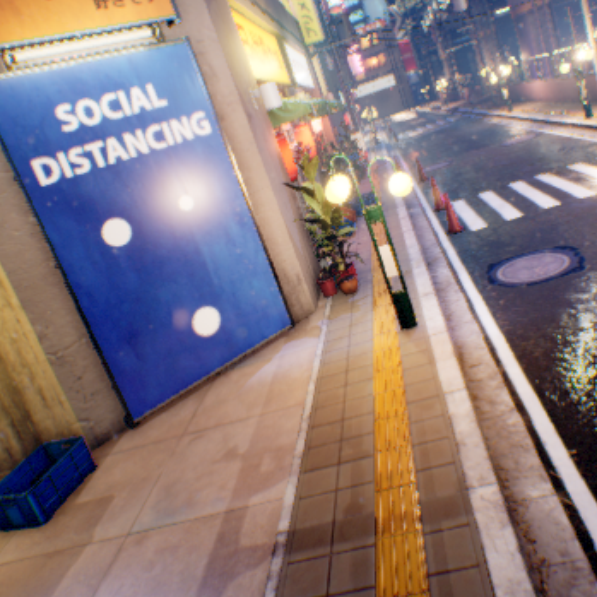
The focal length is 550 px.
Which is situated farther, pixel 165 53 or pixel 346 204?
pixel 346 204

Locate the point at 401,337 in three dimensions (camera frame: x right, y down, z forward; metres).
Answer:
(1.31, 0.47, 6.95)

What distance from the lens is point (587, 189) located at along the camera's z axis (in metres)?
10.8

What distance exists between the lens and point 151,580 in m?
4.55

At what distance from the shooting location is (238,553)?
4459 mm

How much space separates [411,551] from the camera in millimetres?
3837

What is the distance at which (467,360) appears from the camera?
20.5ft

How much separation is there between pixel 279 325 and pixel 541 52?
30.1 meters

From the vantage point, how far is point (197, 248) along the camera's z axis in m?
7.50

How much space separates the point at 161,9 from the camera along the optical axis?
6994 mm

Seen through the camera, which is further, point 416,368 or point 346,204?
point 346,204

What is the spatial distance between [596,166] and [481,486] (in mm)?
10767

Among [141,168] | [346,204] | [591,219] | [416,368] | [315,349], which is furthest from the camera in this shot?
[346,204]

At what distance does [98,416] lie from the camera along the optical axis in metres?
7.14

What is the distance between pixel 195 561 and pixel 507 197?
10613 mm

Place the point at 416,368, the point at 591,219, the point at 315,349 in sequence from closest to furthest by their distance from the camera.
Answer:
the point at 416,368 → the point at 315,349 → the point at 591,219

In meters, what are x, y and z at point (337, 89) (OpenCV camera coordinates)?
(2.53, -13.29, 33.45)

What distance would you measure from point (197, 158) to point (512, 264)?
200 inches

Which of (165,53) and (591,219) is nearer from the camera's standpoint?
(165,53)

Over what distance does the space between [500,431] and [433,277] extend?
447cm

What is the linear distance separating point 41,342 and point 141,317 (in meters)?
1.14

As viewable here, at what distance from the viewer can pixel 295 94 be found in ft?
53.3

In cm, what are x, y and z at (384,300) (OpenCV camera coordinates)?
(133, -1, 838)
